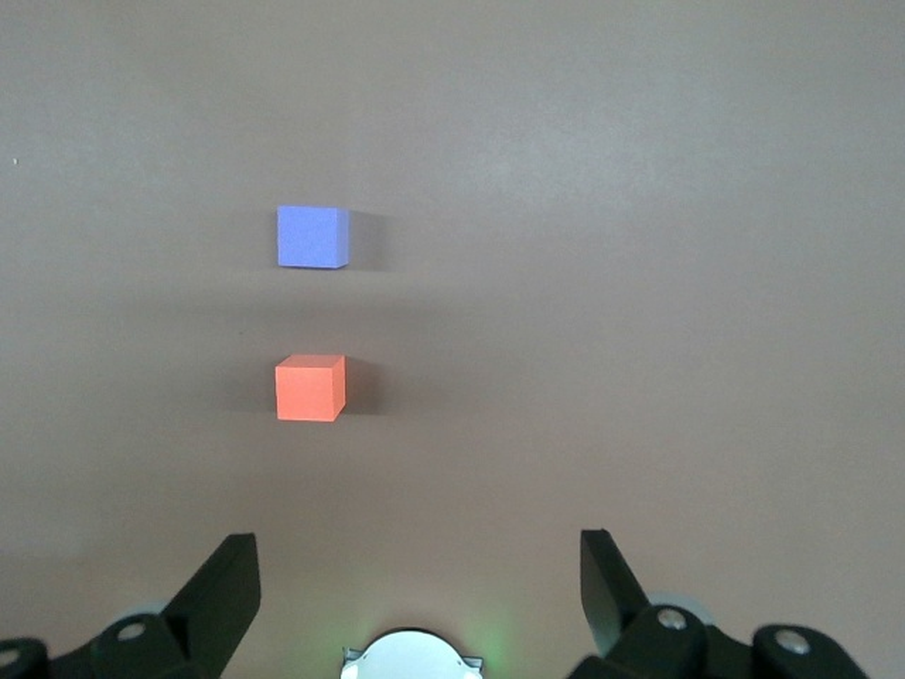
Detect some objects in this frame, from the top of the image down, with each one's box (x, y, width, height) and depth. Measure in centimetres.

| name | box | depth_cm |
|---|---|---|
| blue cube | [277, 205, 72, 64] | 55.4 |
| orange cube | [276, 355, 70, 67] | 58.8 |

